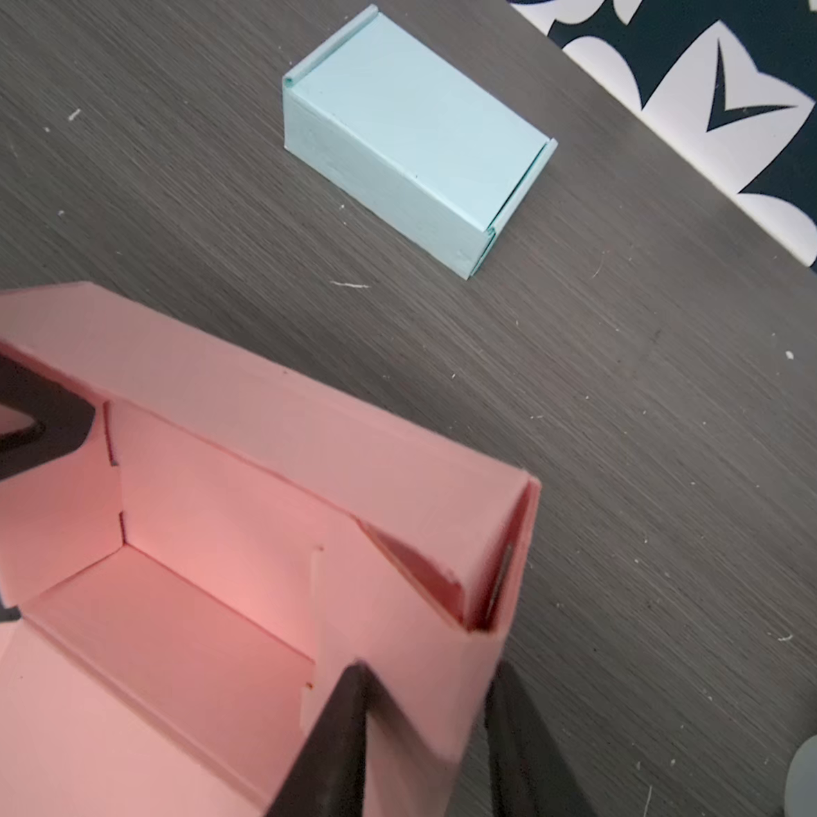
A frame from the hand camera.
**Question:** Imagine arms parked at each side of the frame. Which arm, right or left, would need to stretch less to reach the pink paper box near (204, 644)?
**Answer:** Left

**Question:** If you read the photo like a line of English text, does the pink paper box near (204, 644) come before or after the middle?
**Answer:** Before

